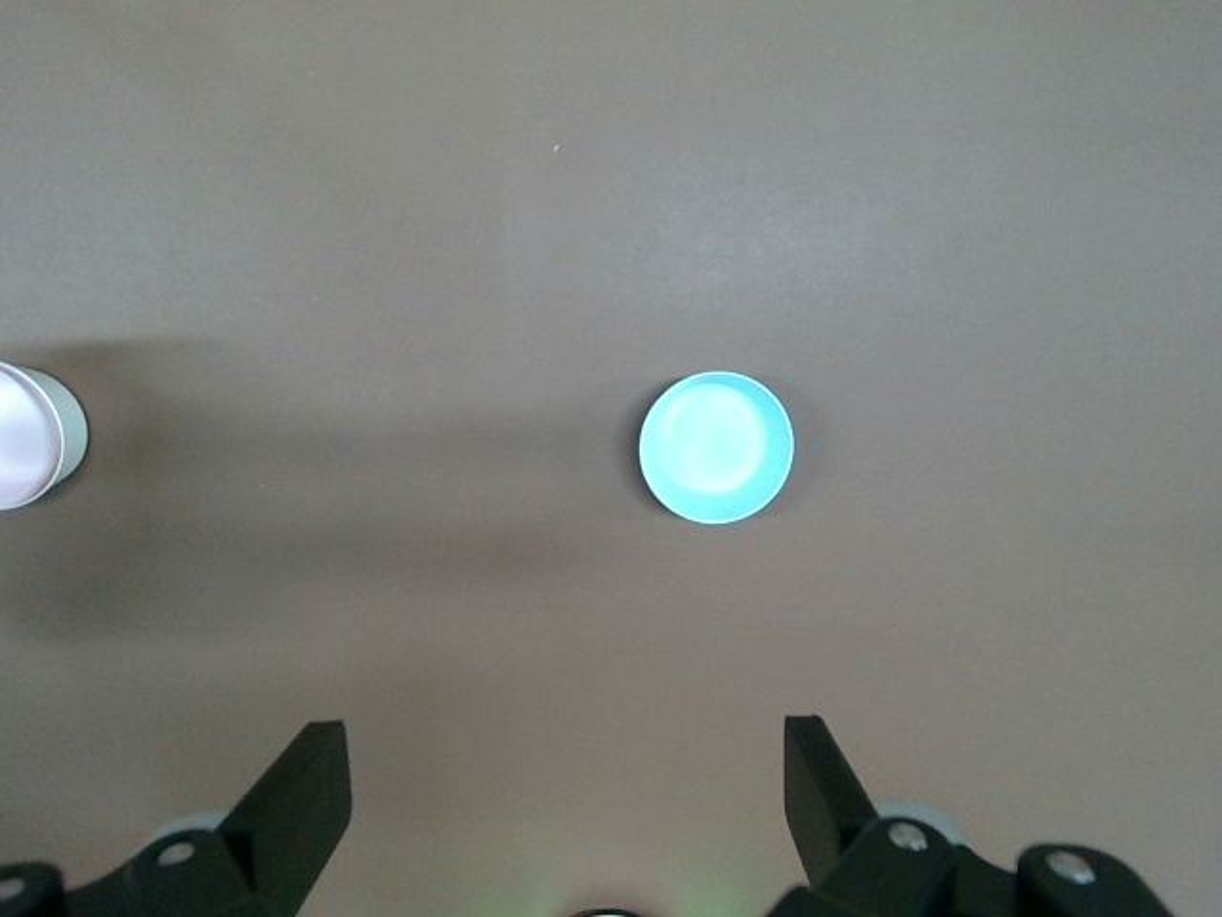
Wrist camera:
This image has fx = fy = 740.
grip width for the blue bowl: 12.0 centimeters
